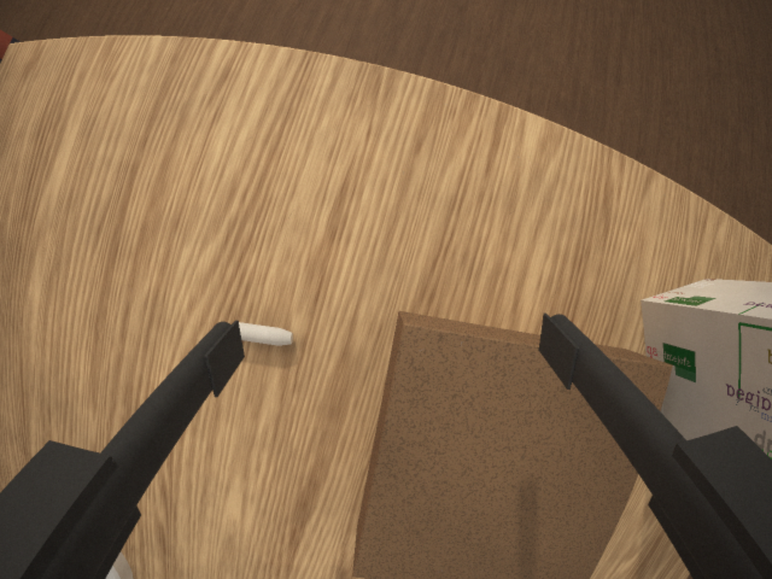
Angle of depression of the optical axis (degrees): 87
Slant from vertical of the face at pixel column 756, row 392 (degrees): 0
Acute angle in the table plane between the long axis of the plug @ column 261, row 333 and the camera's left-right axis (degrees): 7
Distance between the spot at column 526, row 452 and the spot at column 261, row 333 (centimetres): 14.7
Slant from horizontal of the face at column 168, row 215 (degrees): 0
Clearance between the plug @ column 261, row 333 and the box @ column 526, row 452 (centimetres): 5.4
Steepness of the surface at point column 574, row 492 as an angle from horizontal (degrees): 0
